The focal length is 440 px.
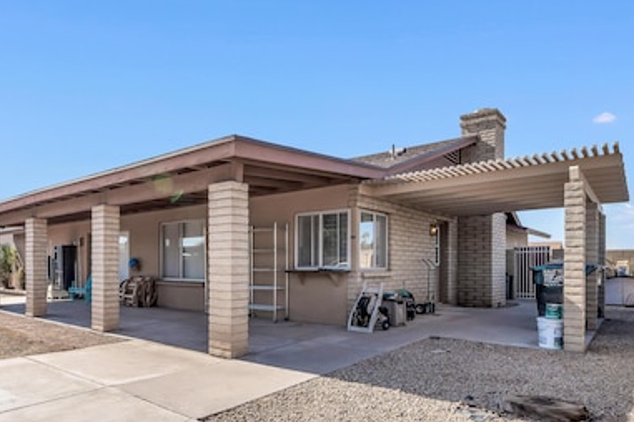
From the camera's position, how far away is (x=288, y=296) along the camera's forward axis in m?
10.4

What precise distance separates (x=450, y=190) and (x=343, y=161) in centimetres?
263

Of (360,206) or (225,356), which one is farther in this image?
(360,206)

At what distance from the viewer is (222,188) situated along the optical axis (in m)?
6.85

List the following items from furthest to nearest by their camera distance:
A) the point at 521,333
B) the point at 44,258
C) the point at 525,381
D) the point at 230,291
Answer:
the point at 44,258
the point at 521,333
the point at 230,291
the point at 525,381

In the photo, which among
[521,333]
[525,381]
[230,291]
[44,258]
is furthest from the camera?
[44,258]

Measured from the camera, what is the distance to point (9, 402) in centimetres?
398

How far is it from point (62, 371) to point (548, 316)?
788 cm

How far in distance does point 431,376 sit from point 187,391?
3.09 meters

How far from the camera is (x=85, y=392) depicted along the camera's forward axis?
441 centimetres

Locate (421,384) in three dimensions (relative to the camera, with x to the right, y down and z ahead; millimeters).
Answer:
(1232, 2097, 5214)

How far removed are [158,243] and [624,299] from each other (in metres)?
15.5

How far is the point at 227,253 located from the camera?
264 inches

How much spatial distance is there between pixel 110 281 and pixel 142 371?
4153mm

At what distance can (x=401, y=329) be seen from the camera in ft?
30.6

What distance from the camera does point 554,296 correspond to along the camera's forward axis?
9.40m

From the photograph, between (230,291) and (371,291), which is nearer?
(230,291)

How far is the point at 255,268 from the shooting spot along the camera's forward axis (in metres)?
10.8

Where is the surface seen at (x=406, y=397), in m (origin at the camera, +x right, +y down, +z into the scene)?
(0.96, 2.05, 4.70)

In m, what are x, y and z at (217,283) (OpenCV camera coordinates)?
(-1.62, 1.17, 6.77)

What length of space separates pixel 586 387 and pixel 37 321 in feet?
37.3

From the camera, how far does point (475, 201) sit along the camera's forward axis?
455 inches

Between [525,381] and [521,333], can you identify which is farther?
[521,333]
